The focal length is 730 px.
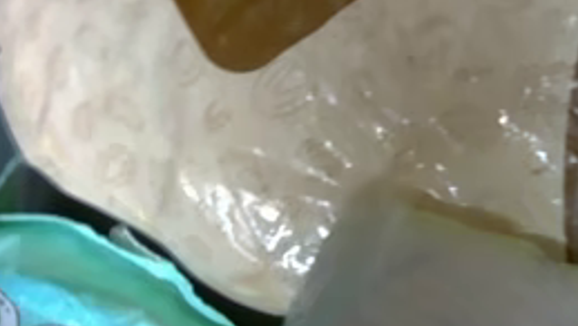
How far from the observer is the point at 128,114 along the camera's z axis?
0.358ft

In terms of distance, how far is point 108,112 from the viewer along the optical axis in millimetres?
110

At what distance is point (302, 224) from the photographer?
10.9 cm

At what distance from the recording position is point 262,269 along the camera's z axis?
0.111 m

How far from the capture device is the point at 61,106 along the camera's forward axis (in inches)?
4.46

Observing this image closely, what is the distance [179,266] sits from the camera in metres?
0.132

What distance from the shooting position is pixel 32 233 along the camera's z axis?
139 millimetres
